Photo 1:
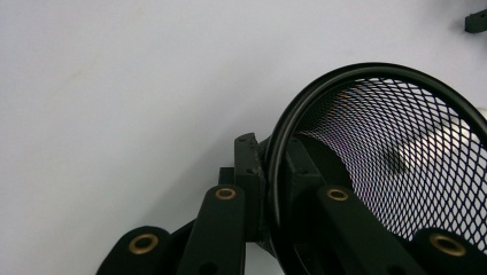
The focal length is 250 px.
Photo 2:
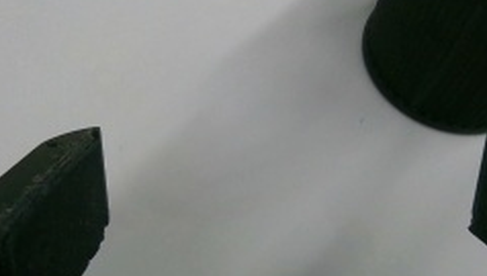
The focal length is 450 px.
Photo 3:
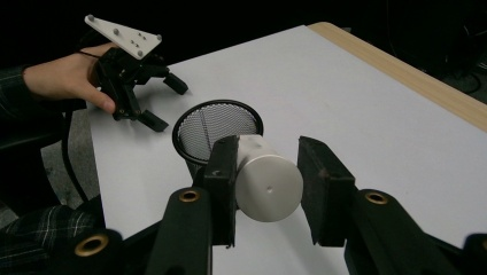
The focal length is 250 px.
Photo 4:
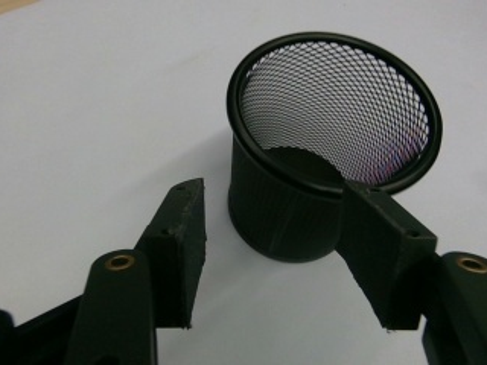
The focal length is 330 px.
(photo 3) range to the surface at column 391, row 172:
31.9 cm.
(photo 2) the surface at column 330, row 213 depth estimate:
18.1 cm.
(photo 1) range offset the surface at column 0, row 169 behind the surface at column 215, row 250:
13.4 cm.
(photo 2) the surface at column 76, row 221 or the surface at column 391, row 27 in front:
The surface at column 76, row 221.
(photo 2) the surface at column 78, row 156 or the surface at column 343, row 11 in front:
The surface at column 78, row 156.
